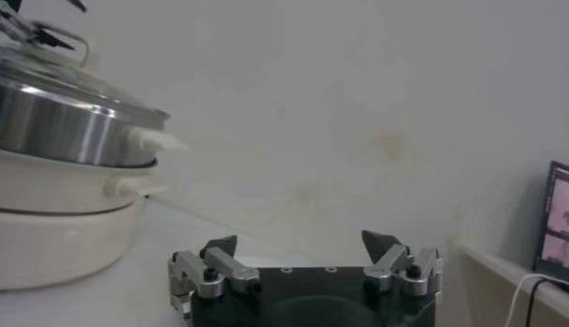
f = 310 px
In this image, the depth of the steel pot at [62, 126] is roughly thirty centimetres.
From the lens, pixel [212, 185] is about seventy-four centimetres away.
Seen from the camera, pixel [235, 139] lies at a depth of seventy-four centimetres.
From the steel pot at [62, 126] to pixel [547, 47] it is ninety-six centimetres.
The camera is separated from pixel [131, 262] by forty-five centimetres.
